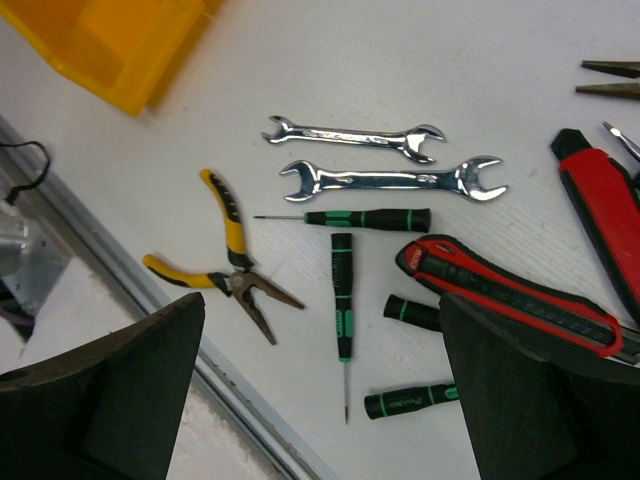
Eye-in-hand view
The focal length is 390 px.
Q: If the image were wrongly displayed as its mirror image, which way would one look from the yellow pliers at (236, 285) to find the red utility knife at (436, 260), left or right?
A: left
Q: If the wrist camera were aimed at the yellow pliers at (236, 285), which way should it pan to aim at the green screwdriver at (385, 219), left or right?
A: right
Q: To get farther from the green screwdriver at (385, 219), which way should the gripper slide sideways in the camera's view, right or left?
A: left
